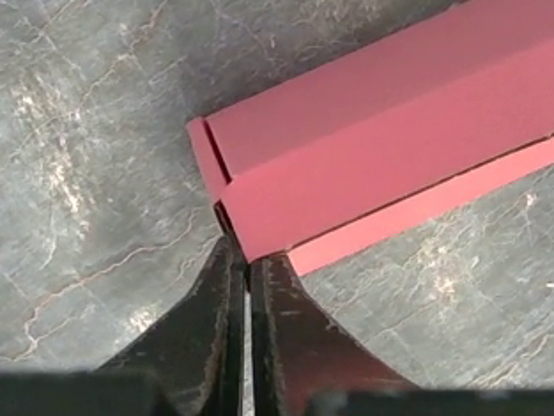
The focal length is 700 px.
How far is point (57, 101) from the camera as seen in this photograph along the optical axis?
0.699 feet

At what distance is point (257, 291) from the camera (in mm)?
114

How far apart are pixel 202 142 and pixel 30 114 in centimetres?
6.3

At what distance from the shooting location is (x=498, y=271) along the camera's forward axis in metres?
0.252

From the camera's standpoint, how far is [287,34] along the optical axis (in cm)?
21.8

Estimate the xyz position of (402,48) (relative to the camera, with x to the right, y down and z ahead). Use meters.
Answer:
(0.036, -0.046, 0.198)

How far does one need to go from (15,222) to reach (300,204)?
4.69 inches

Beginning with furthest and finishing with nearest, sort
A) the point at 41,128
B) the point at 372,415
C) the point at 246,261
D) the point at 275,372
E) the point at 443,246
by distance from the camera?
the point at 443,246, the point at 41,128, the point at 246,261, the point at 275,372, the point at 372,415

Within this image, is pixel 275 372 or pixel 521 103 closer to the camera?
pixel 275 372

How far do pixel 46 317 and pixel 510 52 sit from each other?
0.545ft

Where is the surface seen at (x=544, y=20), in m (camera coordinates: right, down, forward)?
(0.066, -0.046, 0.169)

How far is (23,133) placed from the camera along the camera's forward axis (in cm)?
21.4

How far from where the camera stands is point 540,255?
253 millimetres

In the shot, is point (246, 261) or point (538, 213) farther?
point (538, 213)

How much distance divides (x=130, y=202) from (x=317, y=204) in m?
0.101

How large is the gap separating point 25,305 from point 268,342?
161 millimetres

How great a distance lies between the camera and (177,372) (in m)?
0.080

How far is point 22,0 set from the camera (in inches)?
8.01

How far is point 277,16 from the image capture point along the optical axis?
21.6cm

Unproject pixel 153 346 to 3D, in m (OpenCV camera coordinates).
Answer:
(-0.016, 0.018, 0.090)

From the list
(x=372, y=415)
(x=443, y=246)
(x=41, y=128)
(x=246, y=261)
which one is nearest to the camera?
(x=372, y=415)

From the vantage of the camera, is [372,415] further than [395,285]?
No

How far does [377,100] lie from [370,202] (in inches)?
1.45
